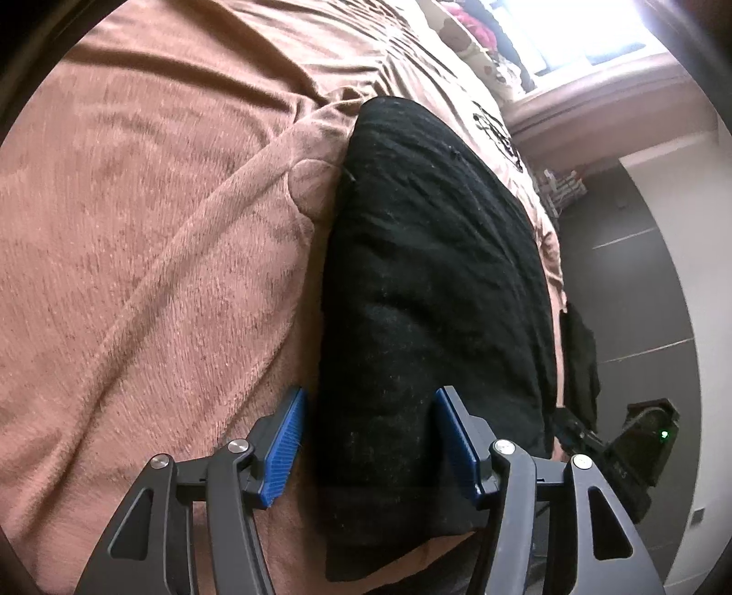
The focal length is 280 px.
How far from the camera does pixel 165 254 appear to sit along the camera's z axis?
85mm

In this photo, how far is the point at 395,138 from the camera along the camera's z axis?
15.3 centimetres

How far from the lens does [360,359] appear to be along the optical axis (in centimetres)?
10.5

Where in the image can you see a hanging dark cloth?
[581, 362]

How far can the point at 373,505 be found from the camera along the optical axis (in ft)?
0.29

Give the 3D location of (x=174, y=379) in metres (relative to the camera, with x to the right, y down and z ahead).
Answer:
(-0.069, 0.022, 0.085)

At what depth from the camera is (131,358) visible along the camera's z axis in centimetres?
7.4

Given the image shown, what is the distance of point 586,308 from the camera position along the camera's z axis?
1.30m

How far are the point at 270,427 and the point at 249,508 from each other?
0.03m

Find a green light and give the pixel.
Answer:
(665, 435)

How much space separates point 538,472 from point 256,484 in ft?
0.27

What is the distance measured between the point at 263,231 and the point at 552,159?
191.1 cm

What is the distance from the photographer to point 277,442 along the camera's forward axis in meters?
0.08

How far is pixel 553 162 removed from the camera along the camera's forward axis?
1.27m

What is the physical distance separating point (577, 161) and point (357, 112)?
187.8 cm

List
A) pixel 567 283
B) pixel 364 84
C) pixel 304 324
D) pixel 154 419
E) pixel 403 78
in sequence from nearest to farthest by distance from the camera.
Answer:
pixel 154 419 → pixel 304 324 → pixel 364 84 → pixel 403 78 → pixel 567 283

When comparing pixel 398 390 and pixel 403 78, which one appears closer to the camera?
pixel 398 390

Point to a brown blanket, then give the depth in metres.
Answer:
(160, 229), 0.087 metres

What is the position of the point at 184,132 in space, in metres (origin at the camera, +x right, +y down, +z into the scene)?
(-0.090, -0.093, 0.096)

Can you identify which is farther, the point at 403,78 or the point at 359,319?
the point at 403,78
